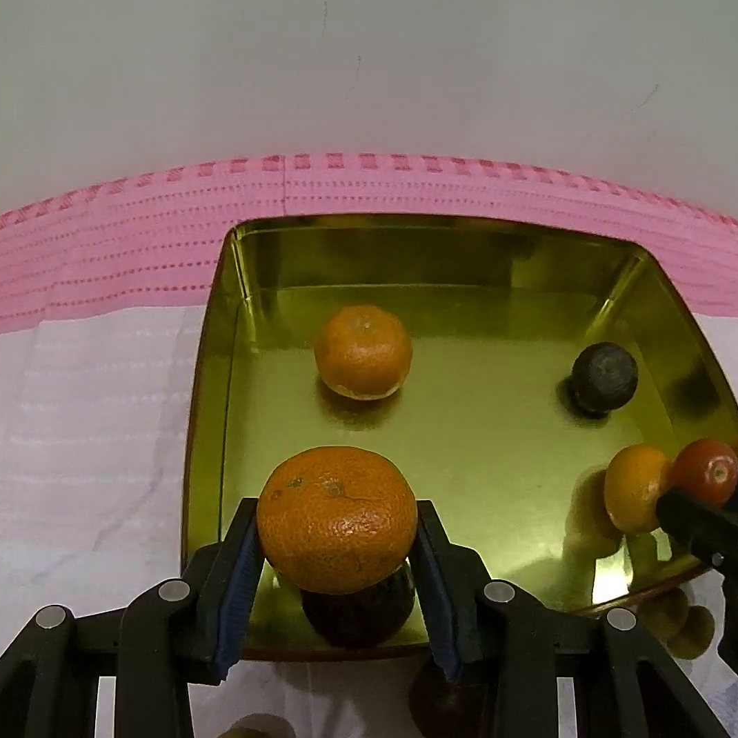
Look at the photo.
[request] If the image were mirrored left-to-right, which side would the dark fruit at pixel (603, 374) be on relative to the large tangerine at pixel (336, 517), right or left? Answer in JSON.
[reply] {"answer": "left"}
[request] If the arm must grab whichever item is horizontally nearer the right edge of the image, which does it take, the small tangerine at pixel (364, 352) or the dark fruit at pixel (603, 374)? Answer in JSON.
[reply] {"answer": "the dark fruit"}
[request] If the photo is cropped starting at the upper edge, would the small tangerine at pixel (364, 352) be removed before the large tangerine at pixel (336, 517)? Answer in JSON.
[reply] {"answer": "yes"}
